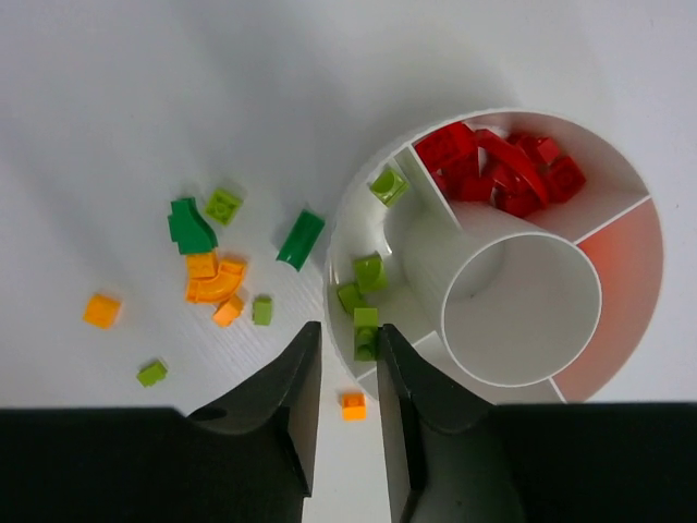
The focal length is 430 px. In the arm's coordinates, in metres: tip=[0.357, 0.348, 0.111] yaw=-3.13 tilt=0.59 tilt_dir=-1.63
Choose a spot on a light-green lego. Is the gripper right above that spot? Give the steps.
Light-green lego: at (371, 277)
Where the gripper would land: (348, 329)
Error right in the picture ~ 0.017 m
Error up in the picture ~ -0.008 m (measured in the arm's xy plane; from this camera angle, the point appears above the landing spot)
Picture right, in the arm's axes = (cos(yaw), sin(yaw)) = (cos(-3.13), sin(-3.13)) = (-1.000, -0.012)
Picture up, in the arm's axes = (-sin(yaw), cos(yaw)) = (0.012, -1.000)
Move = error right * picture right + error up * picture up = 0.017 * (-1.000, -0.012) + (-0.008) * (0.012, -1.000) = (-0.017, 0.008) m
Goal = tip + move = (0.357, 0.348) + (-0.017, 0.008) = (0.340, 0.356) m
Distance to move = sqrt((-0.017)**2 + 0.008**2) = 0.019 m
Lined up (within 0.02 m)? 0.019 < 0.02, so yes
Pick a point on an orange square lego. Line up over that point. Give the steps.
Orange square lego: at (102, 309)
Where the gripper would land: (348, 329)
Error right in the picture ~ -0.149 m
Error up in the picture ~ -0.035 m (measured in the arm's xy plane; from this camera angle, the point appears above the landing spot)
Picture right, in the arm's axes = (cos(yaw), sin(yaw)) = (cos(-3.13), sin(-3.13)) = (-1.000, -0.012)
Picture up, in the arm's axes = (-sin(yaw), cos(yaw)) = (0.012, -1.000)
Move = error right * picture right + error up * picture up = -0.149 * (-1.000, -0.012) + (-0.035) * (0.012, -1.000) = (0.149, 0.037) m
Goal = tip + move = (0.357, 0.348) + (0.149, 0.037) = (0.506, 0.385) m
Distance to move = sqrt(0.149**2 + 0.037**2) = 0.154 m
Lined up before moving (within 0.02 m)? 0.154 >= 0.02, so no
